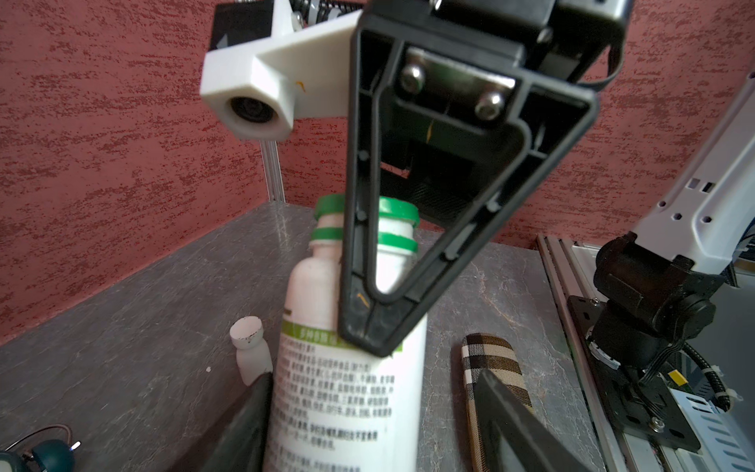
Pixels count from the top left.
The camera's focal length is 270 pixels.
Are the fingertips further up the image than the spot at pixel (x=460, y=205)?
no
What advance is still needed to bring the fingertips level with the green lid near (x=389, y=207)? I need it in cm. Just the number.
1.6
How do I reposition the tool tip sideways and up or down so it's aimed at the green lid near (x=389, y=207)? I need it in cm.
right by 0.6, up by 5.8
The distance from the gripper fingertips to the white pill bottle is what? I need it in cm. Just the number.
2.4
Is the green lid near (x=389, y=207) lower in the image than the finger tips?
no
